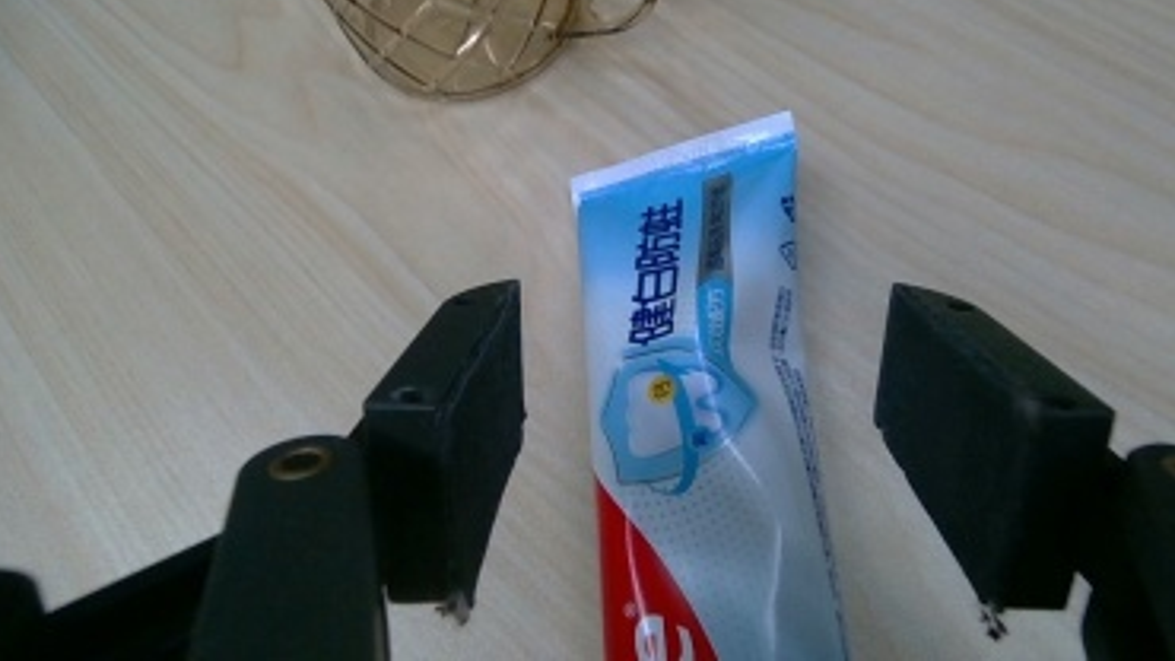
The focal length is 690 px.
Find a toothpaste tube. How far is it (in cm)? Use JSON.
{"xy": [712, 516], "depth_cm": 12.1}
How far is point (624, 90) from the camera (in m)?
0.201
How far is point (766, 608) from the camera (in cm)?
11.8
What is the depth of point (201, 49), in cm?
21.9
